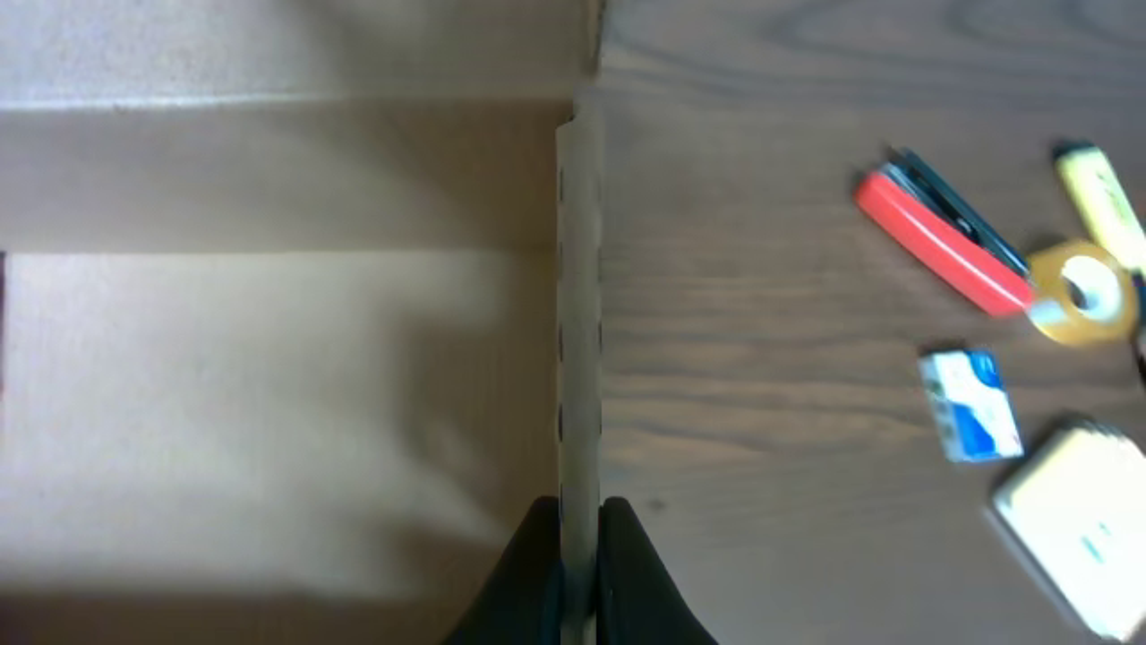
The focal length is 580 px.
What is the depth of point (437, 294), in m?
0.18
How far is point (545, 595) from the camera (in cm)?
6.4
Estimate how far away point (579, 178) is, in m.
0.08
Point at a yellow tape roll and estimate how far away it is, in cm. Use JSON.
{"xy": [1084, 312], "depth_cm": 30.8}
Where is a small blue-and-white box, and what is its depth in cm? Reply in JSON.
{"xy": [960, 373], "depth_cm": 28.9}
